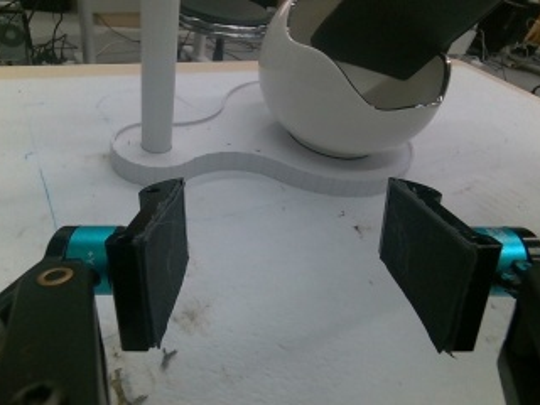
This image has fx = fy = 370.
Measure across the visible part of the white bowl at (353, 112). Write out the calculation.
True size ≈ 12.4 cm
Opposite edges: (263, 45), (426, 126)
Apparent size = √((426 − 263)² + (126 − 45)²) = 182 px
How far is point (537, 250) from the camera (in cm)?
7.5
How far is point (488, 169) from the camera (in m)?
0.34
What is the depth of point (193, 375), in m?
0.15
